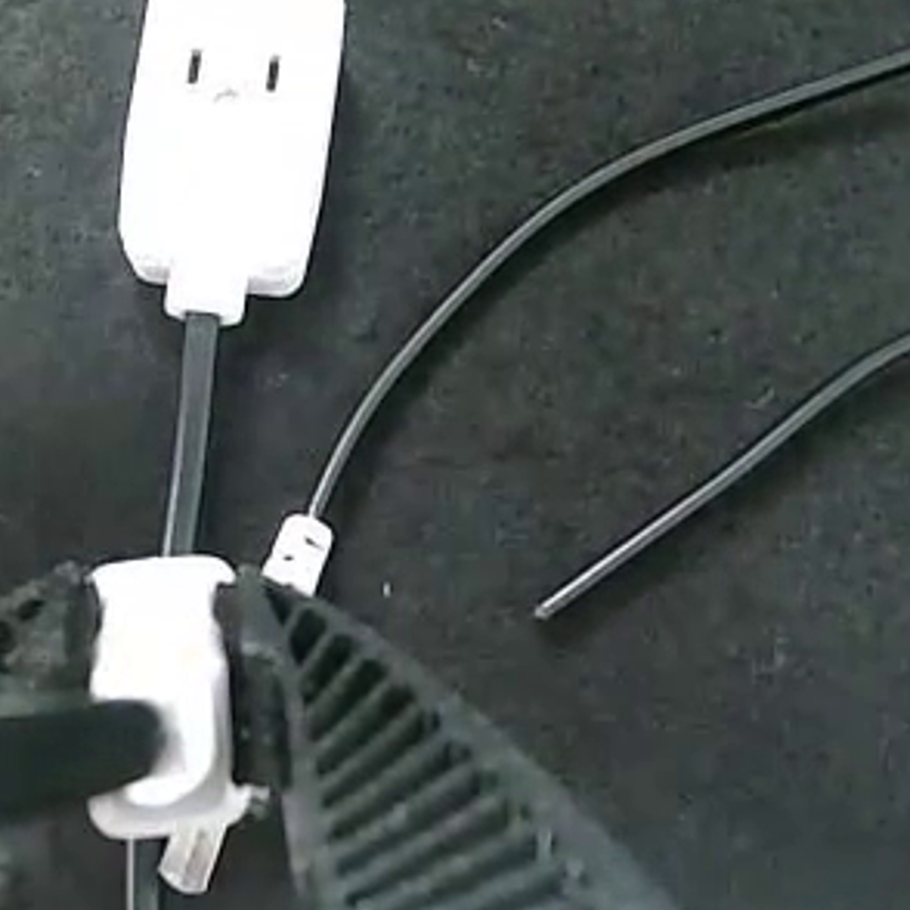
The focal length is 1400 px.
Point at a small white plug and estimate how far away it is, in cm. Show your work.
Position in the image: (242, 32)
Edges: (127, 125), (329, 150)
Size in pixels = sqrt((329 - 127)**2 + (150 - 125)**2) = 204 px
Physical size ~ 3.0 cm
Depth = focal length * physical size / size in pixels = 1400 * 3.0 / 204 = 20.6 cm
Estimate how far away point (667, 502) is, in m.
0.206
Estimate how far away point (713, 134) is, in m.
0.221
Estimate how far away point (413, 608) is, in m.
0.202
